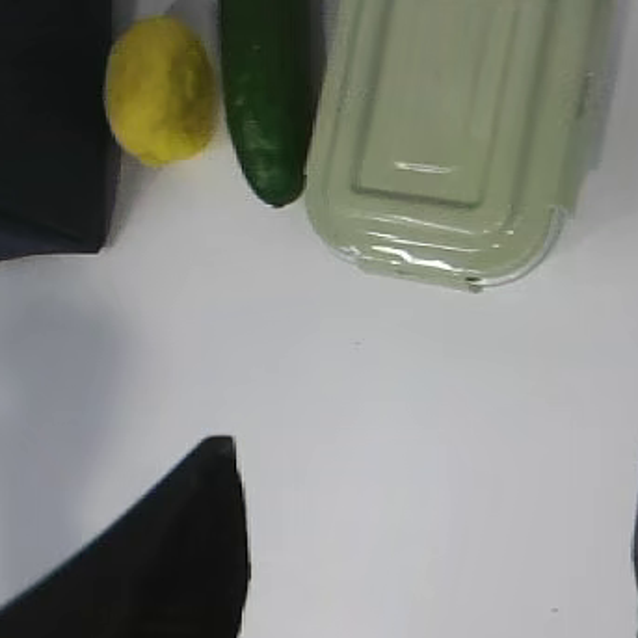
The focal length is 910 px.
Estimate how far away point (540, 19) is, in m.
0.321
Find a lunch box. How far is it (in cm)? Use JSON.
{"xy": [458, 77], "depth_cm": 33.2}
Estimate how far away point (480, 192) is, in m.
0.323
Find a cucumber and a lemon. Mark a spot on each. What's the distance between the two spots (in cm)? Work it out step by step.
Cucumber: at (266, 30), depth ≈ 39.4 cm
Lemon: at (164, 88), depth ≈ 41.1 cm
Gap in the image plane ≈ 5.3 cm
Depth gap = 41.1 − 39.4 = 1.7 cm
Distance = √(gap in the image plane² + depth gap²) = √(5.3² + 1.7²) = 5.6 cm
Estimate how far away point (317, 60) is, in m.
0.422
